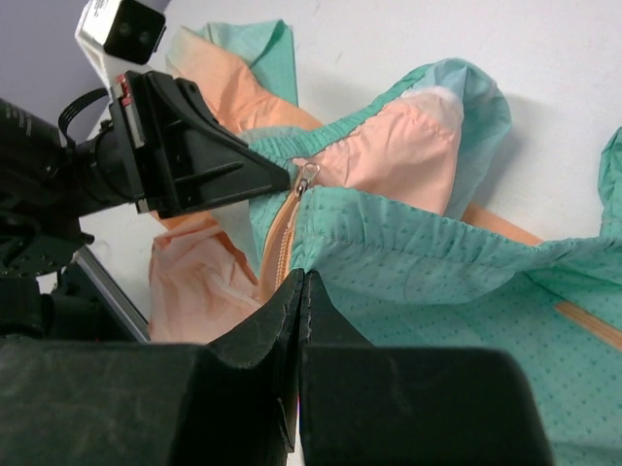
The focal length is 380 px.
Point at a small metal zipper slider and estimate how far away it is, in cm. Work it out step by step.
Location: (312, 169)
Endpoints: (295, 192), (315, 163)
Size in pixels = sqrt((315 - 295)**2 + (192 - 163)**2) = 35 px
Physical size ~ 2.4 cm
Distance from the camera = focal length * physical size / size in pixels = 380 * 2.4 / 35 = 26.1 cm
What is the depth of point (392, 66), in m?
0.39
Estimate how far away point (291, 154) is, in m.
0.27
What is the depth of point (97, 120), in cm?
63.5
